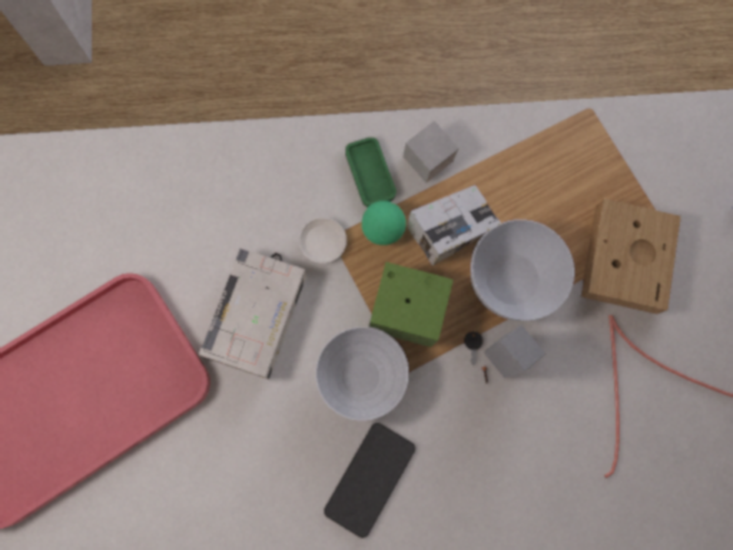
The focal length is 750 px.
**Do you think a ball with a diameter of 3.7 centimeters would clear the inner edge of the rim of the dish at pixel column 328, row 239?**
yes

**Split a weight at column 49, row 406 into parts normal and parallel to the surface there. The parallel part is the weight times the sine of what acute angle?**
about 0°

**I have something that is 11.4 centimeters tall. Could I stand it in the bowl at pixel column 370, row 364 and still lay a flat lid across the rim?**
no

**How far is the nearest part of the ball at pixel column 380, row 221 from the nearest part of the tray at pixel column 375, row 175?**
about 0.9 centimeters

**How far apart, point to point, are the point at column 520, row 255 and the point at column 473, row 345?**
about 15.4 centimeters

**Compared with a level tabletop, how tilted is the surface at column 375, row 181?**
about 0°

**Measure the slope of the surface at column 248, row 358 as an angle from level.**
about 0°

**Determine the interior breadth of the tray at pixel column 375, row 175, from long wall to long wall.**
about 4.3 centimeters

